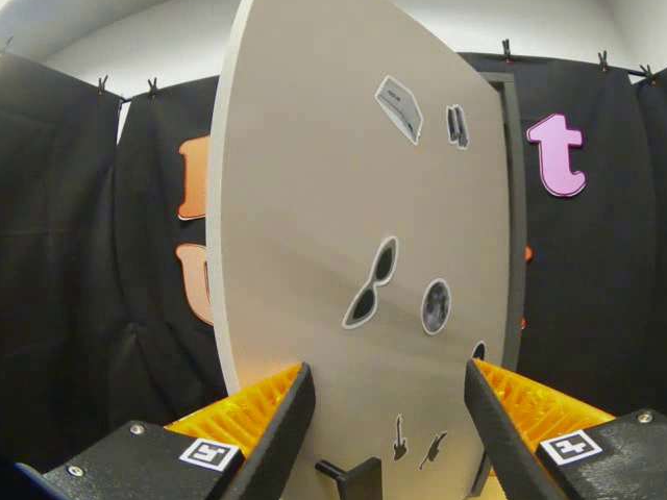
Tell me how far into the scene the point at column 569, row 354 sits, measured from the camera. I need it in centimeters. 73.5 centimetres.
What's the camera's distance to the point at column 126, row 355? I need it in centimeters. 95.9 centimetres.
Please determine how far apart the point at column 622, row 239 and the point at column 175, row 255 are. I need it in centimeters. 128.9 centimetres.
